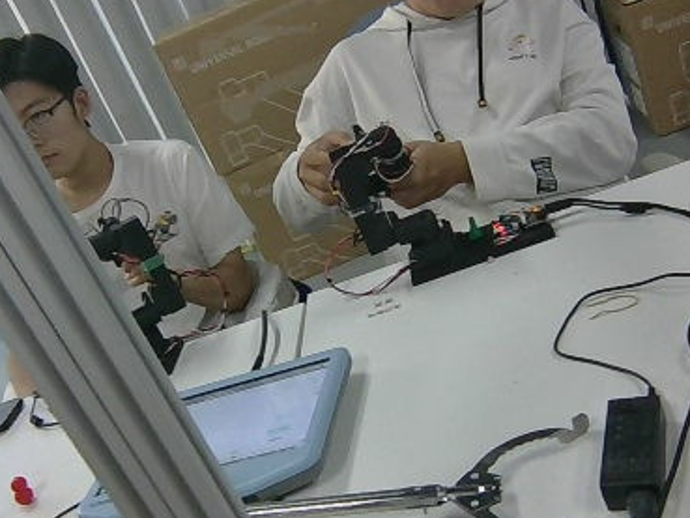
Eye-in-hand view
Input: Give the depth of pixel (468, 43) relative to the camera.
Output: Approx. 1451 mm.
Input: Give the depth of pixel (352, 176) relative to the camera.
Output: Approx. 1188 mm.
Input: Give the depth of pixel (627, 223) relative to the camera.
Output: Approx. 1082 mm.
